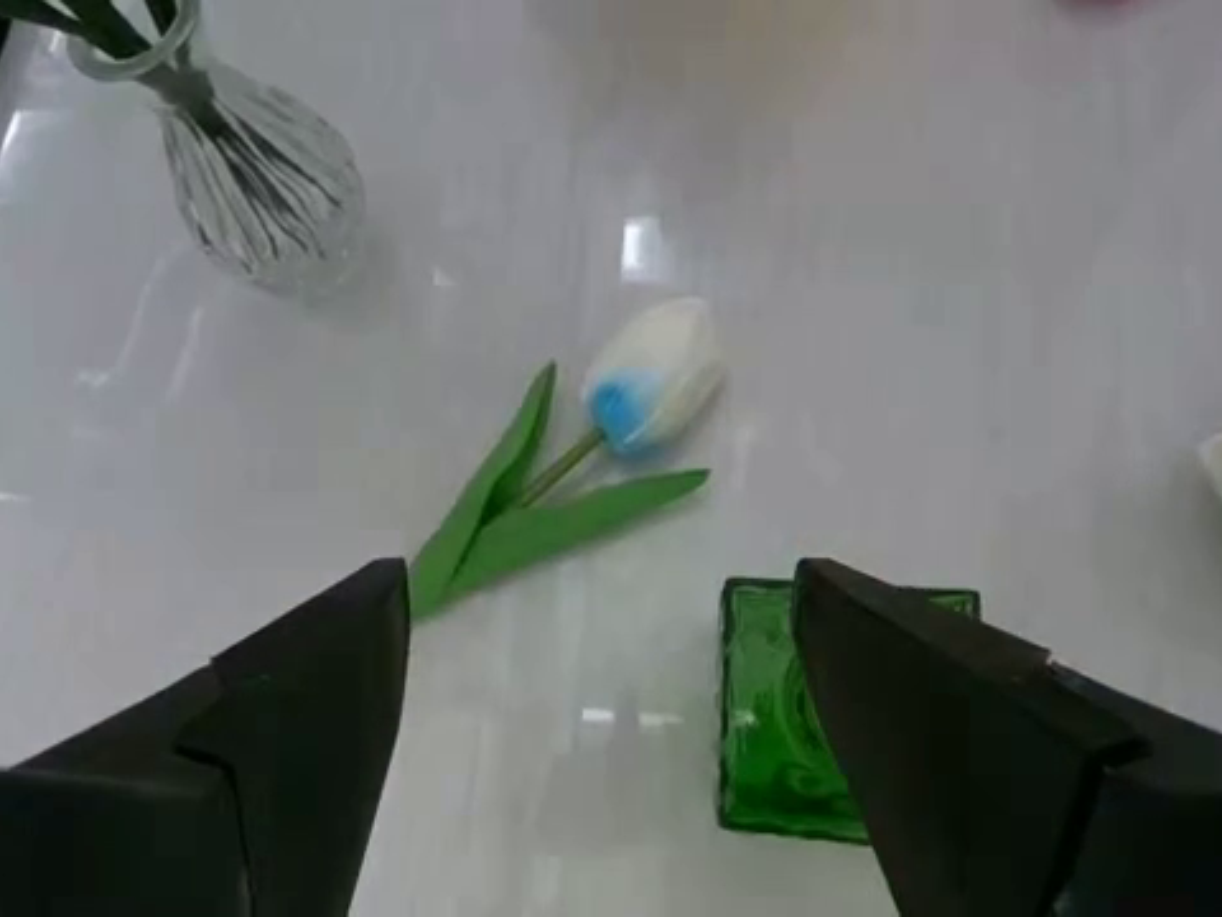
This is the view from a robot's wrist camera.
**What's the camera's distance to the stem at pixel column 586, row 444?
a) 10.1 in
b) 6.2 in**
a)

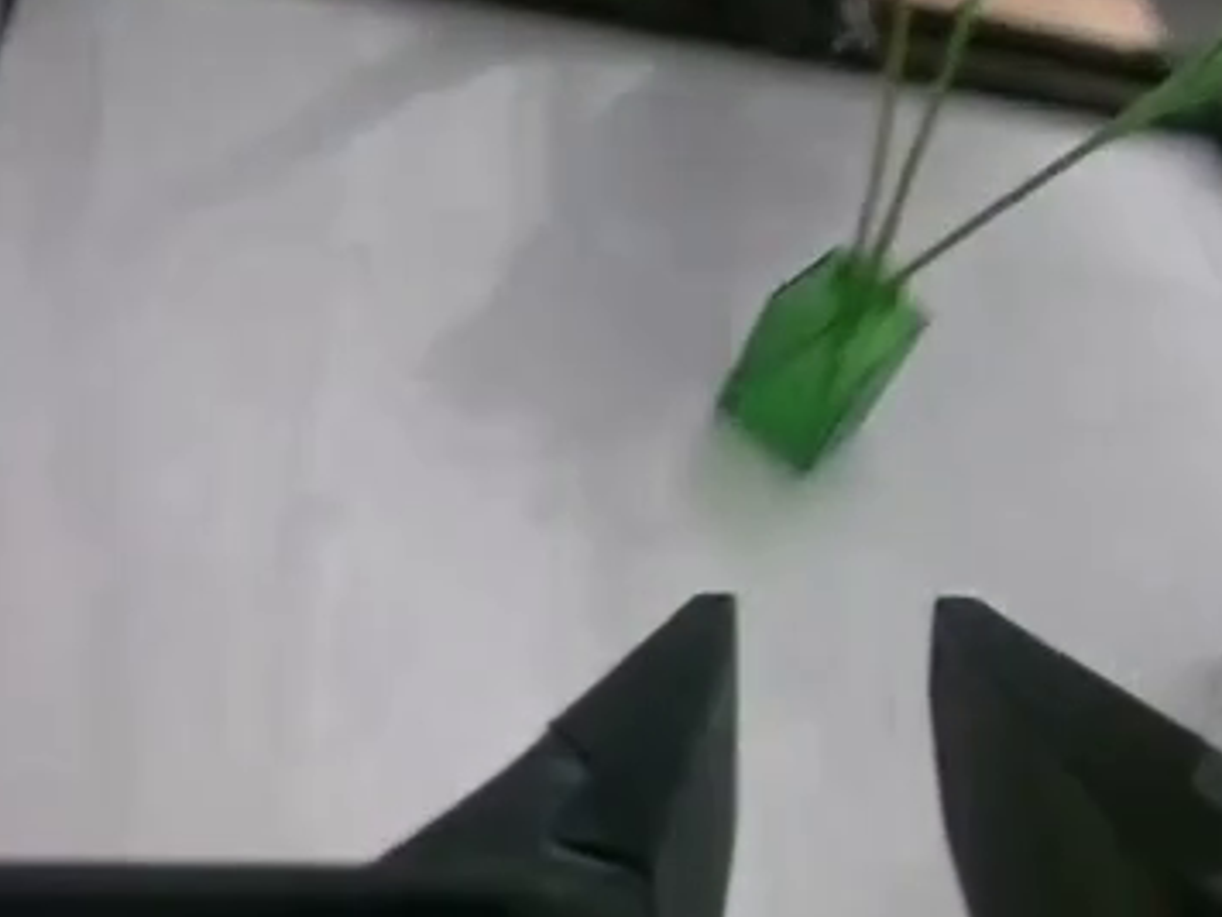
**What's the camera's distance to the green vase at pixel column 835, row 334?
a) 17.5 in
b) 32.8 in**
a)

